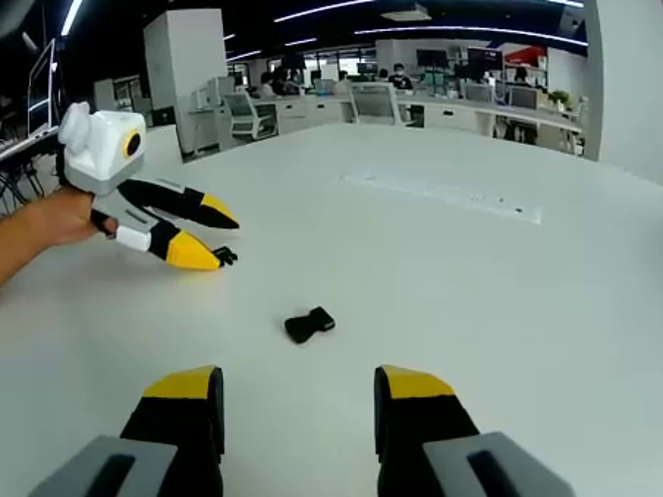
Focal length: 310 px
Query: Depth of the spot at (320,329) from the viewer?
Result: 20.2 cm.
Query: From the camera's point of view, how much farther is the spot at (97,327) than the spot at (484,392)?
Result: 5.1 cm.
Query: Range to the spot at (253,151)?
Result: 72.8 cm.
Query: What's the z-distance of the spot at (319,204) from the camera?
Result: 39.7 cm.
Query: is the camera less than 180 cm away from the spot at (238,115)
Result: No.
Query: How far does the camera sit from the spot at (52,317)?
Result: 20.5 cm.
